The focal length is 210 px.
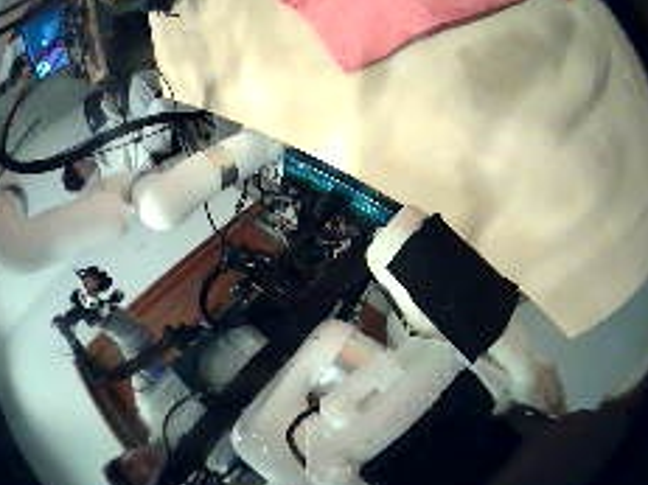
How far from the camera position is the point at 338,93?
26.0 centimetres

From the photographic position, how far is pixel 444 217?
300mm

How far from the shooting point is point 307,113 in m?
0.308

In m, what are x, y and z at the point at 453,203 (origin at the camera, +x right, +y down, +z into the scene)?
(0.186, -0.053, 0.278)

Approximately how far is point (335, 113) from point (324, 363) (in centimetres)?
33.1

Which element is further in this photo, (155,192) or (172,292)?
(172,292)

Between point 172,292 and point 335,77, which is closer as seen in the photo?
point 335,77

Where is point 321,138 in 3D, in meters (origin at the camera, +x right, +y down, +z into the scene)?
(-0.001, -0.173, 0.329)

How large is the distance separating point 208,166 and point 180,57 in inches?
13.94

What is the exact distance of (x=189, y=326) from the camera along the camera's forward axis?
0.600 m

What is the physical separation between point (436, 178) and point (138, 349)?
0.849m

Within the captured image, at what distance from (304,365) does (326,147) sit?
32.1 cm

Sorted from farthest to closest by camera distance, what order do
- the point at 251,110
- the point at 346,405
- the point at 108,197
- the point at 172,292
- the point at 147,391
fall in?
the point at 172,292 > the point at 147,391 > the point at 251,110 > the point at 108,197 > the point at 346,405

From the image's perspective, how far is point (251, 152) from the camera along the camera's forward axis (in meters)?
0.398

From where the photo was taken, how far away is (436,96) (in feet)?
0.654

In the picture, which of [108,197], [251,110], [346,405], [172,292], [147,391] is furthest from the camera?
[172,292]

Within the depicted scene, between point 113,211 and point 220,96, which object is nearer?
point 113,211

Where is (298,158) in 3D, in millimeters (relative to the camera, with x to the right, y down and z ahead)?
(-54, -193, 458)

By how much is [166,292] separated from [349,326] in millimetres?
1586

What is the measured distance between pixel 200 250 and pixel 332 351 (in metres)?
1.623

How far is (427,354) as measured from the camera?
0.215 metres

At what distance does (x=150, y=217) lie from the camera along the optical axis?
27.5 cm

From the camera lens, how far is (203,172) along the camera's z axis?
328mm
